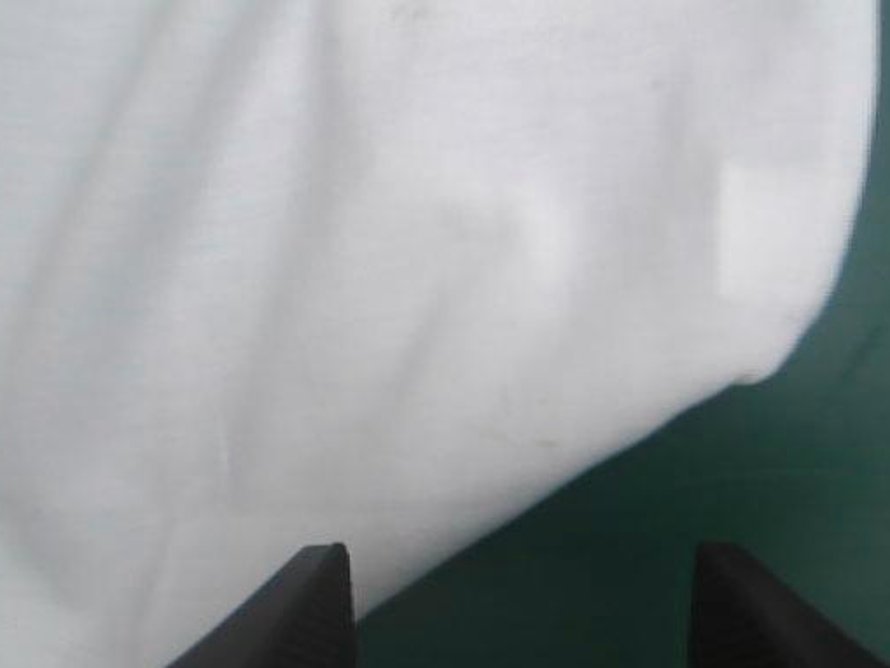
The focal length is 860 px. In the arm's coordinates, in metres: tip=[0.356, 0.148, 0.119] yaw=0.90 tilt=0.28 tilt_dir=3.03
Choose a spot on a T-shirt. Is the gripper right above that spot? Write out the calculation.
T-shirt: at (383, 263)
Where the gripper would land: (544, 528)
Gap right in the picture ≈ -0.031 m
Gap up in the picture ≈ 0.048 m
Picture right, in the arm's axes = (cos(yaw), sin(yaw)) = (cos(0.90), sin(0.90)) = (0.622, 0.783)
Picture up, in the arm's axes = (-sin(yaw), cos(yaw)) = (-0.783, 0.622)
Move = gap right × picture right + gap up × picture up = -0.031 × (0.622, 0.783) + 0.048 × (-0.783, 0.622) = (-0.057, 0.006) m
New position = tip + move = (0.356, 0.148) + (-0.057, 0.006) = (0.299, 0.154) m
Distance to move = √((-0.057)² + 0.006²) = 0.057 m
Lined up (within 0.02 m)? 0.057 ≥ 0.02, so no
